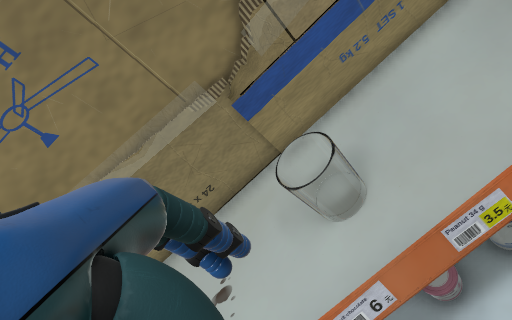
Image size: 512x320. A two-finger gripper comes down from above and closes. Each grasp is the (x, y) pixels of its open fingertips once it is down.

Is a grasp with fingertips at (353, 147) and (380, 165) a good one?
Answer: No

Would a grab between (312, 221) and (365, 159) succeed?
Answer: No

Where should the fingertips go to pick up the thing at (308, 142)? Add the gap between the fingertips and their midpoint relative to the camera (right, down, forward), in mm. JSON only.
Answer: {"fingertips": [[290, 198], [343, 146]], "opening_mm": 90, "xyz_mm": [74, 15, 430]}

